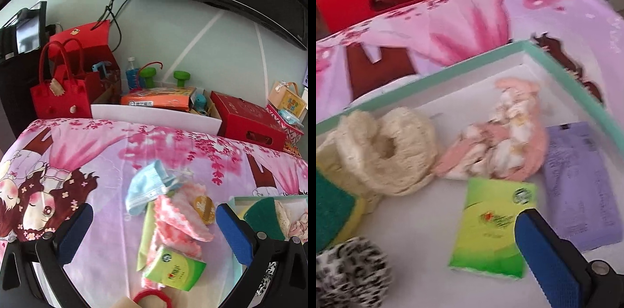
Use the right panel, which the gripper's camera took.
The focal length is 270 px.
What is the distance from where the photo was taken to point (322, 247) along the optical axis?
15.0cm

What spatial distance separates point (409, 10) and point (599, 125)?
318mm

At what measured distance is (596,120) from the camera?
219 millimetres

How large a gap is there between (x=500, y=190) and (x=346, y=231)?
0.351 feet

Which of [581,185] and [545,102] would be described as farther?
[545,102]

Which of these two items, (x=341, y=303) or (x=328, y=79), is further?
(x=328, y=79)

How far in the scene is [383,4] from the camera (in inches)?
16.71

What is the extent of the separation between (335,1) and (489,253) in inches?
18.29

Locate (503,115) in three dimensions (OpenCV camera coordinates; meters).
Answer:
(0.026, -0.029, 0.205)

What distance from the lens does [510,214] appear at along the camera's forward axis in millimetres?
173

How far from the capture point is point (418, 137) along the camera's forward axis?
0.200 m

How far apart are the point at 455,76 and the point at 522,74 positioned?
74 millimetres

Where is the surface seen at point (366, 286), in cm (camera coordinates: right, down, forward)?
(-5.5, 7.9, 13.5)

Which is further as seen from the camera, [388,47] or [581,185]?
[388,47]

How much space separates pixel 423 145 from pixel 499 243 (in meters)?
0.092

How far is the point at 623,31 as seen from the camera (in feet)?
1.043

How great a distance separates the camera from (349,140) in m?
0.174

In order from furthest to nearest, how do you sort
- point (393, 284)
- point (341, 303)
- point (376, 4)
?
point (376, 4) > point (393, 284) > point (341, 303)

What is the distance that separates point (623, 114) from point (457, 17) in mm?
248

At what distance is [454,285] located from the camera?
17.3cm

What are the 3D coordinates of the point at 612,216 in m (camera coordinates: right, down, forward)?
(0.109, 0.047, 0.180)

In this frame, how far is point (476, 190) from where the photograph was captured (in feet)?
0.606

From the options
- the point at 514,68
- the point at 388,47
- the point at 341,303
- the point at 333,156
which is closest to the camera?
the point at 341,303
